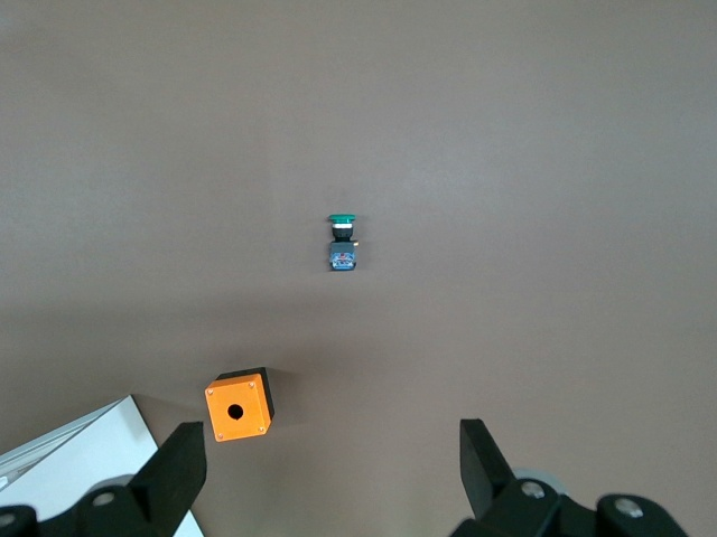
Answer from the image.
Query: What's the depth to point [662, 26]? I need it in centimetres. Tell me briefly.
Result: About 59.3cm.
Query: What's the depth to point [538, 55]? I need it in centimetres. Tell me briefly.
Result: About 60.0cm.
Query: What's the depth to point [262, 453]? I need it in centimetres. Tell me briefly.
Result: About 66.8cm.
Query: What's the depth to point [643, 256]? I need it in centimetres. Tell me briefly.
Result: About 62.8cm.
